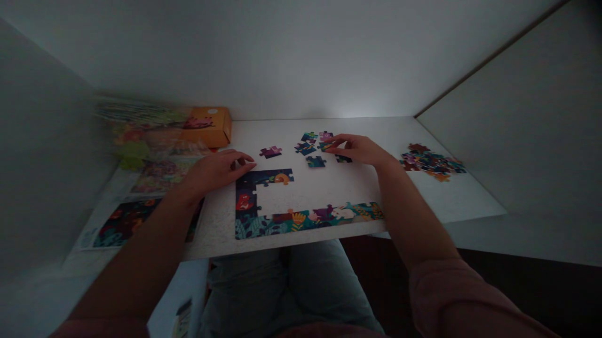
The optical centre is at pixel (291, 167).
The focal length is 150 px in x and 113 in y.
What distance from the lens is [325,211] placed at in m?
0.314

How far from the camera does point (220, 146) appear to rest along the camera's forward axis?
0.372m

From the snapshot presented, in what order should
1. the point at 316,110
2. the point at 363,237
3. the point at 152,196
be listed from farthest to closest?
the point at 363,237 > the point at 316,110 > the point at 152,196

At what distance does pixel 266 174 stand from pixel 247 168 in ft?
0.172

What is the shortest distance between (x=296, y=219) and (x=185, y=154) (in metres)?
0.312

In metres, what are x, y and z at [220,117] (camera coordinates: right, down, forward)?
(-0.179, -0.167, 0.368)

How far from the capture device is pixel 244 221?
11.47 inches

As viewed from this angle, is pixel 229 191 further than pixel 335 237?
Yes

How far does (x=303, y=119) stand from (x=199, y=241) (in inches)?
19.07

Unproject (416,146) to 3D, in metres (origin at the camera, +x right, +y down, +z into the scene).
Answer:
(0.378, -0.081, 0.438)

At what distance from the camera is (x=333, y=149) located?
0.353 metres

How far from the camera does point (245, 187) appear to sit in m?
0.331

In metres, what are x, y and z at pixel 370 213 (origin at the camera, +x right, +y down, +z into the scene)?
(0.171, 0.133, 0.317)

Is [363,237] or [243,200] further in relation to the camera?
[363,237]

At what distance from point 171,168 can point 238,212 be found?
0.218 m

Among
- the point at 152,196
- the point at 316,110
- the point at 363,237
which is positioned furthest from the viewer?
the point at 363,237

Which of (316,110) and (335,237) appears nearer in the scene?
(335,237)

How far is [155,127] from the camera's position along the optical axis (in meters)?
0.314

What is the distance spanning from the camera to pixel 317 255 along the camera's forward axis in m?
0.397

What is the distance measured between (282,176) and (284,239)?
17.1 cm

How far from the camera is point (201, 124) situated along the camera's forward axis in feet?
1.143

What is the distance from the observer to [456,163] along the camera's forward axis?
411 millimetres

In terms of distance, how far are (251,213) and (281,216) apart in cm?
6.2
